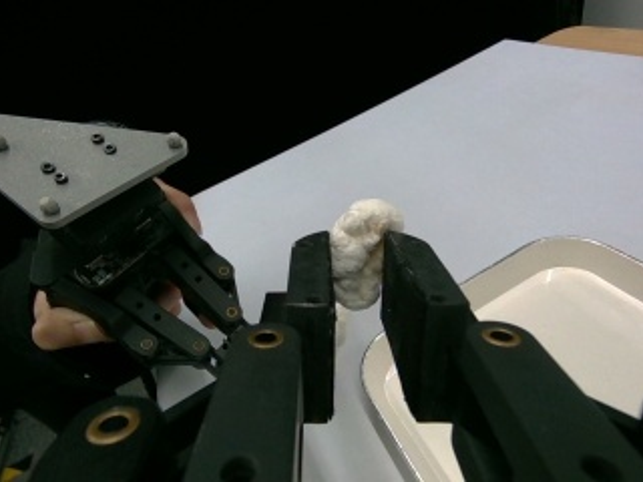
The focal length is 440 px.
Is the spot at pixel column 211, row 270 farther from the camera than the spot at pixel column 424, row 274, or is it the other way around?
=> the spot at pixel column 211, row 270
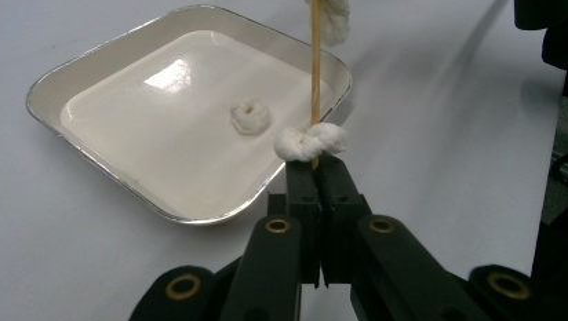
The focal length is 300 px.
Is the spot at pixel column 58, row 240 farther from the camera than the spot at pixel column 72, row 14, or is it the other way around?
=> the spot at pixel column 72, row 14
